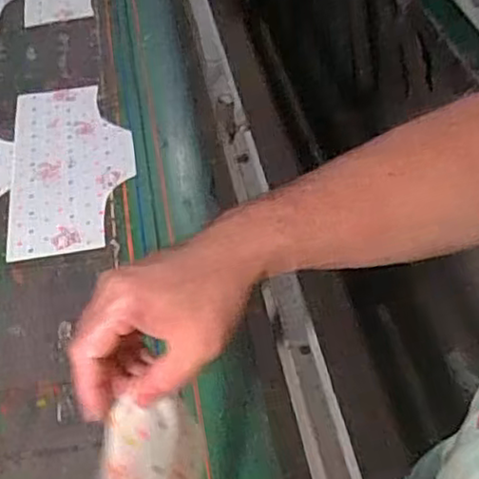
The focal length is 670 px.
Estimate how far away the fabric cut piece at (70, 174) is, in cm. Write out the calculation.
Opposite edges: (70, 88), (70, 253)
Real size: about 20.8 cm
Apparent size = 253 - 88 = 165 px
Distance = focal length * real size / apparent size = 670 * 20.8 / 165 = 84.5 cm
